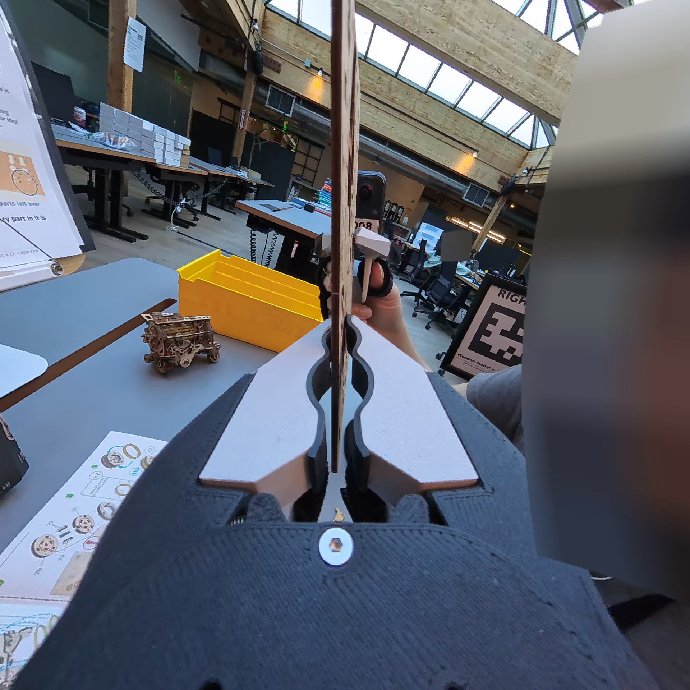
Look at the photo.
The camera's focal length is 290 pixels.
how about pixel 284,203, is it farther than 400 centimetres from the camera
no
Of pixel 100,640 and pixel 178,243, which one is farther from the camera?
pixel 178,243
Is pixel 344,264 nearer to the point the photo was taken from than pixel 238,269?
yes
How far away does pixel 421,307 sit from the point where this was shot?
478.0 centimetres
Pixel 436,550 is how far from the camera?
5.0 centimetres
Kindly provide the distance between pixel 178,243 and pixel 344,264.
365.8 centimetres
